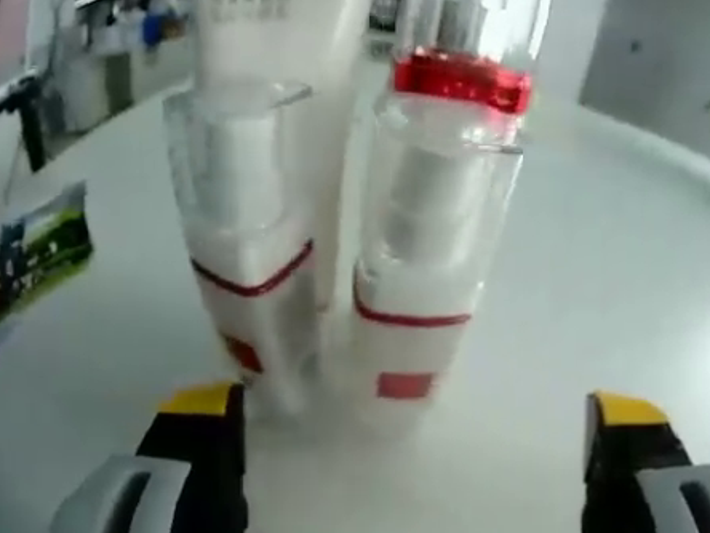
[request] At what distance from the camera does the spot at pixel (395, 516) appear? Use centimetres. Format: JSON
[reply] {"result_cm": 10.1}
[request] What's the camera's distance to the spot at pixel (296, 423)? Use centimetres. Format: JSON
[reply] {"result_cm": 12.9}
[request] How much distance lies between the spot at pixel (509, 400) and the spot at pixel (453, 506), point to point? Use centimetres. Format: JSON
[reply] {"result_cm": 5.7}
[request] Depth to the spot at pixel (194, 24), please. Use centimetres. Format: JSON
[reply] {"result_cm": 7.1}
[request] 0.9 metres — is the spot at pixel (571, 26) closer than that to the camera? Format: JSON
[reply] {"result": false}
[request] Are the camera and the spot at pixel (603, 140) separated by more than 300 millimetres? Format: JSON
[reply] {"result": true}
